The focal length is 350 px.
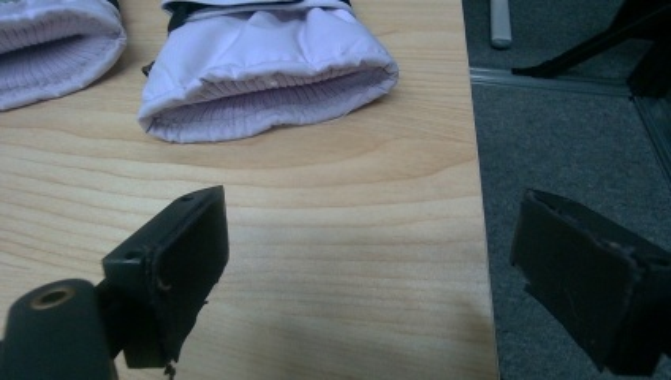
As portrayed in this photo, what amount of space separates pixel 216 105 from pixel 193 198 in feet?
0.288

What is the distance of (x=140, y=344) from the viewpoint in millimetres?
64

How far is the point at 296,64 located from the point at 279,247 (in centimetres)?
7.7

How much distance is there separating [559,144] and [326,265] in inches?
42.90

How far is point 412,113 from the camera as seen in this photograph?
0.170 metres

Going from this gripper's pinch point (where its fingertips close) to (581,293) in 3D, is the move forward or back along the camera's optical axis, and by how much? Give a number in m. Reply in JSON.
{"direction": "back", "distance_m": 0.044}

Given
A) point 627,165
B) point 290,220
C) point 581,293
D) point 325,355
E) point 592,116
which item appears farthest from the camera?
point 592,116

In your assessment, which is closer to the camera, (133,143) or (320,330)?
(320,330)

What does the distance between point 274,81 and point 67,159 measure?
0.353 ft

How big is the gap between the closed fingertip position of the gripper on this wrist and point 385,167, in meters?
0.042

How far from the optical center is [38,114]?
0.599 ft

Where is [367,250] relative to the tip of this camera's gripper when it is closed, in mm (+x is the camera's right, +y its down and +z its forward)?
(3, 15, 11)

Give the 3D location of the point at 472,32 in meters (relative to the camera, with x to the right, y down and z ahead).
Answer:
(0.543, -0.622, 1.353)

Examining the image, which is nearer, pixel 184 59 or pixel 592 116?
pixel 184 59

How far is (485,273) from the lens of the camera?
119mm

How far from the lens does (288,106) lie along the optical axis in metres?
0.161

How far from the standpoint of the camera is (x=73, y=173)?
15.6 cm

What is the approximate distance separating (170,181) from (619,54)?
1.601 metres

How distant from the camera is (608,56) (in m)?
1.220

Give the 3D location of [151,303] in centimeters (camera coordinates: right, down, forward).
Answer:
(-3.3, 2.0, 6.1)

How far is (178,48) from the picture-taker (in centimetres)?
15.8

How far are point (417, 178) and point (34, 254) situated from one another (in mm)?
153

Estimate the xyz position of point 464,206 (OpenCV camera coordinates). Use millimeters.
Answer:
(51, 7, 135)

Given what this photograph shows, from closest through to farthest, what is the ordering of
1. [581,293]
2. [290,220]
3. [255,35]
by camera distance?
[581,293], [290,220], [255,35]

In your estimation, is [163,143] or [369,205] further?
[163,143]

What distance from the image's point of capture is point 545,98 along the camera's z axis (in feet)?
3.603

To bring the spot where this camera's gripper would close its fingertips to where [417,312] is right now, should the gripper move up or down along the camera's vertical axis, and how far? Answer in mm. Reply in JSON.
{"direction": "down", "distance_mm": 33}
